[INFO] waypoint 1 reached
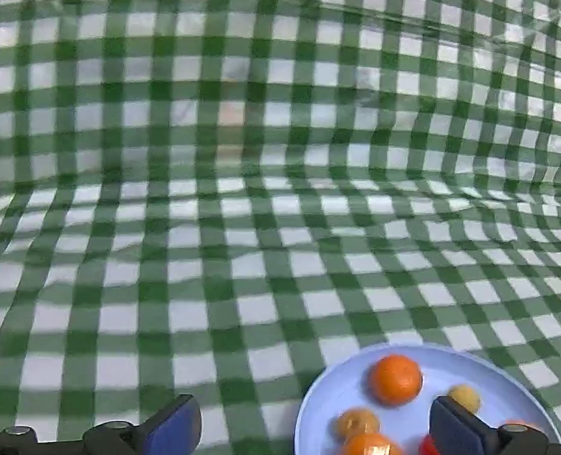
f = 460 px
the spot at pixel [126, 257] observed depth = 43cm
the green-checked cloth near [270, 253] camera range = 46cm
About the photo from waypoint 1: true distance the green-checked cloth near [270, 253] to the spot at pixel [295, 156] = 20cm
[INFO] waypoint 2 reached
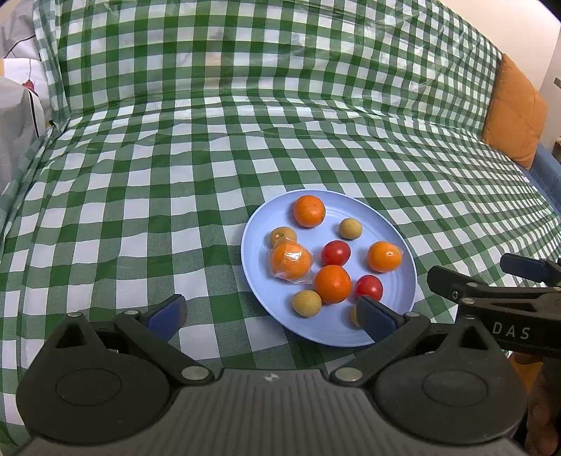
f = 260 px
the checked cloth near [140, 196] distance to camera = 30cm
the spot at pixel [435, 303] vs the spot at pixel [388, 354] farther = the spot at pixel [435, 303]
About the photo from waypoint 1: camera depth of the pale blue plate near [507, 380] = 31cm
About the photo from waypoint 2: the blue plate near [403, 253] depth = 29cm
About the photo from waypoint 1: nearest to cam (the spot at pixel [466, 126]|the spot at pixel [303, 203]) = the spot at pixel [303, 203]
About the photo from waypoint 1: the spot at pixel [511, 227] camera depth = 59cm
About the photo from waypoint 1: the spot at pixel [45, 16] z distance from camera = 47cm
